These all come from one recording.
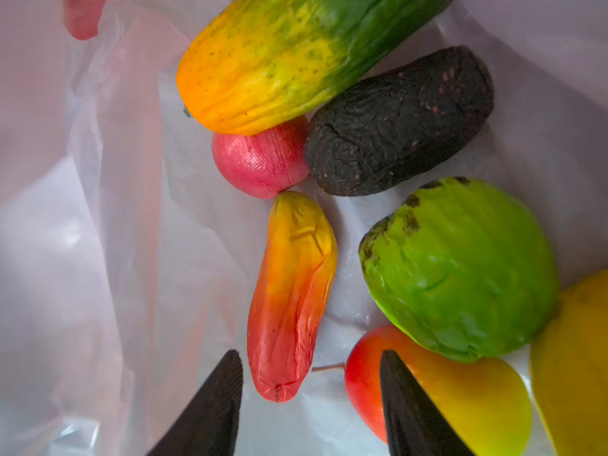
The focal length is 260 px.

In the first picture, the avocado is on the right.
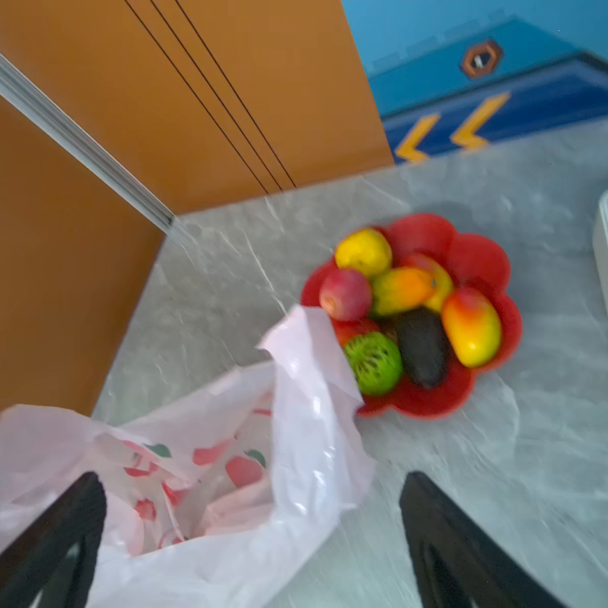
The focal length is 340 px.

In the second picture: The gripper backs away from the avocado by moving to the left.
